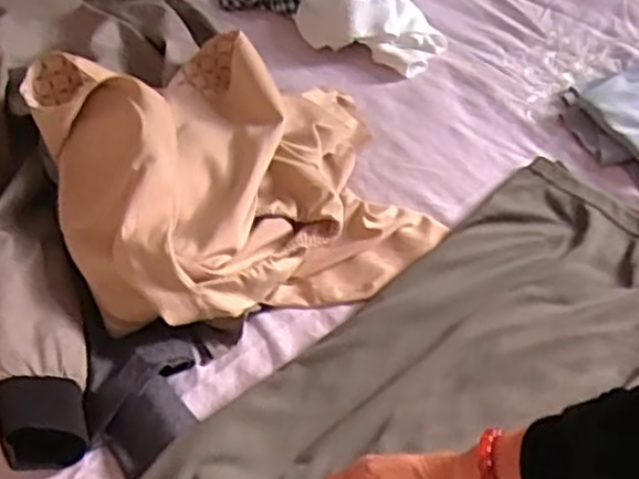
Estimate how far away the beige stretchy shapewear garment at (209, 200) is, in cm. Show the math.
Opposite edges: (81, 276), (443, 224)
Real size ≈ 35.9 cm
Apparent size = √((443 - 81)² + (276 - 224)²) = 366 px
Focal length ≈ 750 px
Distance = focal length · real size / apparent size = 750 · 35.9 / 366 = 73.6 cm
